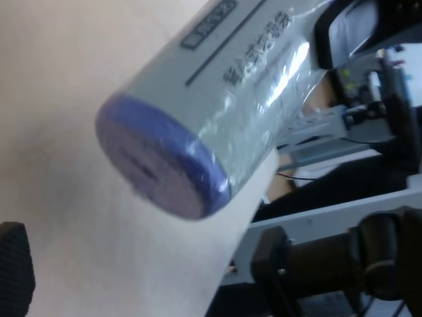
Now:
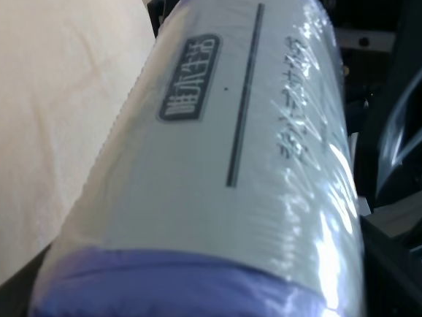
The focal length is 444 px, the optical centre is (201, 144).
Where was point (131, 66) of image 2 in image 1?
hidden
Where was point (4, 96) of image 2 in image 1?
[102, 75]
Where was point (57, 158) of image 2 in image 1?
hidden
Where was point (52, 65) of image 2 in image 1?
[141, 55]
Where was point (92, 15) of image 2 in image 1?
[176, 18]
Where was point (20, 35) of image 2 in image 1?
[117, 28]
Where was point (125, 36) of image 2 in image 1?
hidden
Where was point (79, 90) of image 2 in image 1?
hidden
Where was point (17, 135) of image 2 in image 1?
hidden
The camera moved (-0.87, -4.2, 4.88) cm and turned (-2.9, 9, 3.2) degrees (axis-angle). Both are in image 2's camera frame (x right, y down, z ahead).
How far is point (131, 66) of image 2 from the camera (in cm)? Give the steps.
Match in image 1: hidden, so can't triangulate
Depth by eye ≈ 58.9 cm
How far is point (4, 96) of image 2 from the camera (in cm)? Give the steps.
Match in image 1: (102, 75)
Lens distortion: small
With the camera's turn undone = (102, 75) rotated by (2.9, -9, -3.2) degrees = (20, 56)
Parallax in y = 56 - 96 = -40 px
Pixels from centre = 56 - 144 = -88 px
Depth = (focal length × move down - pixels from centre × move ahead) / parallax = (444 × (-4.2) - (-88) × 4.88) / (-40) = (-1864.8 - (-429.44)) / (-40) = -1435.36 / (-40) = 35.9 cm
